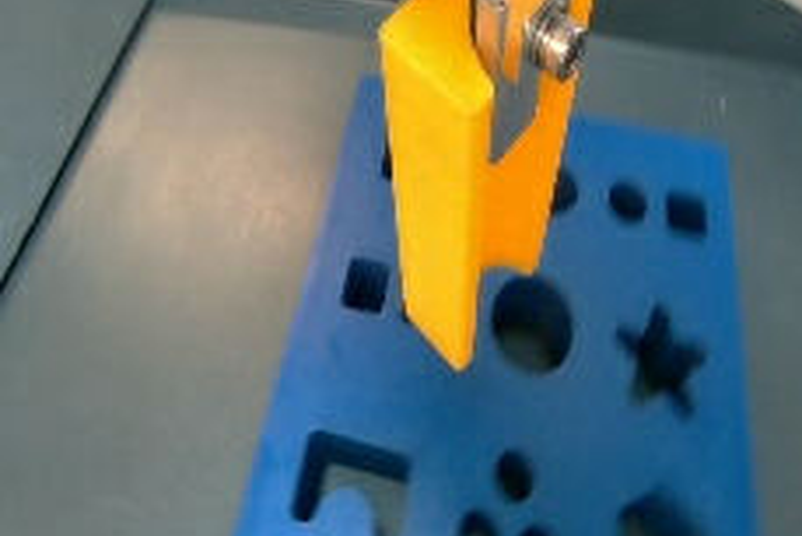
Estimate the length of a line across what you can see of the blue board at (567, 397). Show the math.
Physical size ≈ 22.7 cm
Edges: (287, 346), (748, 431)
Apparent size = √((748 − 287)² + (431 − 346)²) = 469 px
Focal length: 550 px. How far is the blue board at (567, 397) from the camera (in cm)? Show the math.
Depth = focal length × physical size / apparent size = 550 × 22.7 / 469 = 26.6 cm
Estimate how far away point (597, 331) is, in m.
0.279
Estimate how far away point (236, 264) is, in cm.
35.3
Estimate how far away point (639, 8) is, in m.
0.412
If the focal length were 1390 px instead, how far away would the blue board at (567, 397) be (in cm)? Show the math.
Depth = focal length × physical size / apparent size = 1390 × 22.7 / 469 = 67.3 cm
